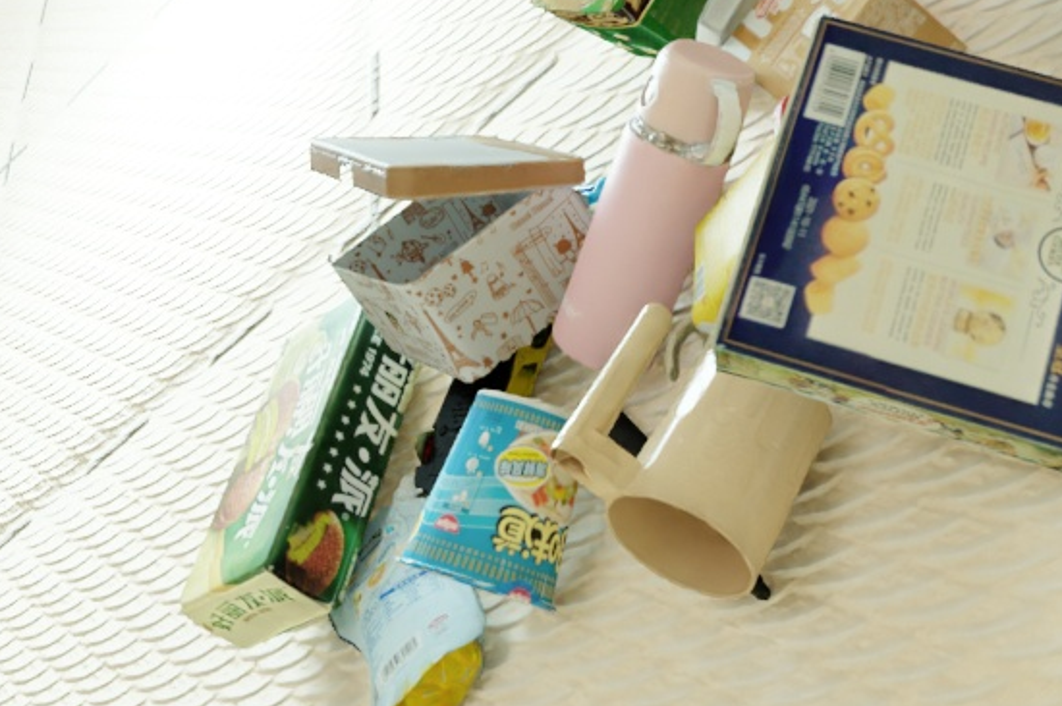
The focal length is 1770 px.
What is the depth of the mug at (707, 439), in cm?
90.5
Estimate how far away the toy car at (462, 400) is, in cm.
115.6
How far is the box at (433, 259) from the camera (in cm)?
114.2
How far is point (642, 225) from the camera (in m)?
0.997
